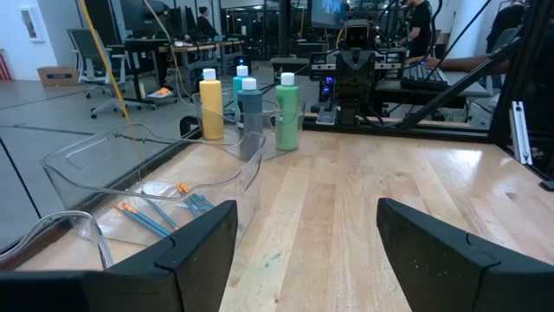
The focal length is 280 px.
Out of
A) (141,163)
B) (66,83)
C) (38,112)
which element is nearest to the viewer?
(141,163)

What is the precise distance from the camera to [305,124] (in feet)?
2.510

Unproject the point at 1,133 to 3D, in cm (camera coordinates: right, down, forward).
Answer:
(-313.4, -29.0, 313.1)

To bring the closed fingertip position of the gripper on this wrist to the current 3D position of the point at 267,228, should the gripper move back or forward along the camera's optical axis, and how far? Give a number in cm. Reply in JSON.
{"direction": "forward", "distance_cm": 27.5}

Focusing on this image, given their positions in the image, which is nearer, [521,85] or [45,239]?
[45,239]

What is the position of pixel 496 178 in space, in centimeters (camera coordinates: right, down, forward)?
(40.1, 3.7, 51.3)

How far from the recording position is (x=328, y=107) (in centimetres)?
87.8

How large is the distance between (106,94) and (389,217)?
18.039 ft

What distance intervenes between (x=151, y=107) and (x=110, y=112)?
537mm

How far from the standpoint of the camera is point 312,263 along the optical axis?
1.075 ft

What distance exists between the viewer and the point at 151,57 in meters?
4.013

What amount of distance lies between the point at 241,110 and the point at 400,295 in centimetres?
39.7

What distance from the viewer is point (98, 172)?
1.408 feet

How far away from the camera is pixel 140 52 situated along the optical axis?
3774 mm

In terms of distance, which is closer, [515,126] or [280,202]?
[280,202]

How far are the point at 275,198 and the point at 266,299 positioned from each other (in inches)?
7.56

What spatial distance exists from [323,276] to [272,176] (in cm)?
24.3

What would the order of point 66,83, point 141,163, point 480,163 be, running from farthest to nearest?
1. point 66,83
2. point 480,163
3. point 141,163

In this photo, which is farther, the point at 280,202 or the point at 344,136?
the point at 344,136

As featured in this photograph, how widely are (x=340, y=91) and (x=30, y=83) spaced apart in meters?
6.833

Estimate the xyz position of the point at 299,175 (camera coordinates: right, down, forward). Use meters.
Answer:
(0.038, 0.031, 0.527)

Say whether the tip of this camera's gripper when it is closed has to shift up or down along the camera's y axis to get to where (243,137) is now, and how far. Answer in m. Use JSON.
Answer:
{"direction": "up", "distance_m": 0.061}

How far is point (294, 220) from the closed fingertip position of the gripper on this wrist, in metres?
0.300

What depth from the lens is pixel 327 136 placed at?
72.3cm

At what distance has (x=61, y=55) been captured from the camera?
4.819 meters

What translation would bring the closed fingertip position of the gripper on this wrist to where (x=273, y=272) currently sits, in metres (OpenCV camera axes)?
(-0.017, 0.109, 0.204)

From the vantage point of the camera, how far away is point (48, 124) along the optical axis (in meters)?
3.308
